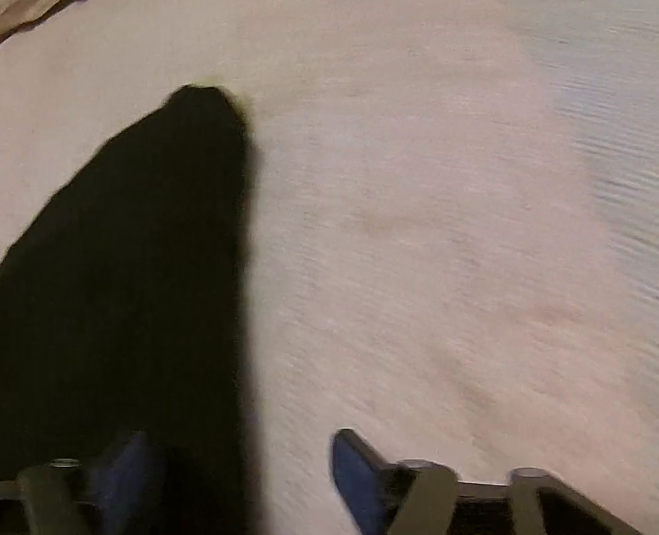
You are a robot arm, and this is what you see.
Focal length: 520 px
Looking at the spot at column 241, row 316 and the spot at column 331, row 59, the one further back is the spot at column 331, row 59.
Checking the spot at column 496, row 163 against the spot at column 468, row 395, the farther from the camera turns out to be the spot at column 496, row 163.
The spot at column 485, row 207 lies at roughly 8.0 in from the camera.
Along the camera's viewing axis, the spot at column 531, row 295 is 7.1 in out.
